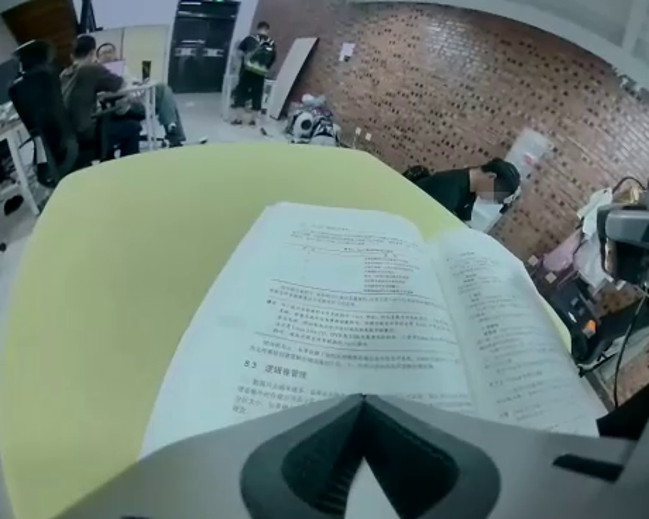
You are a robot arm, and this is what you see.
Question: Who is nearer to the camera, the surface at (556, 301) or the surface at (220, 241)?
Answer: surface at (220, 241)

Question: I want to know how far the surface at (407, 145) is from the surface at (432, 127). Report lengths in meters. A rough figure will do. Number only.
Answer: 0.4

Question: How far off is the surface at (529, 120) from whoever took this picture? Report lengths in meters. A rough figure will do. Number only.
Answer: 1.3

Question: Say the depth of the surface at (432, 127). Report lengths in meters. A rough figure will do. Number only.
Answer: 2.2

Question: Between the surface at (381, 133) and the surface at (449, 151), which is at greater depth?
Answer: surface at (381, 133)

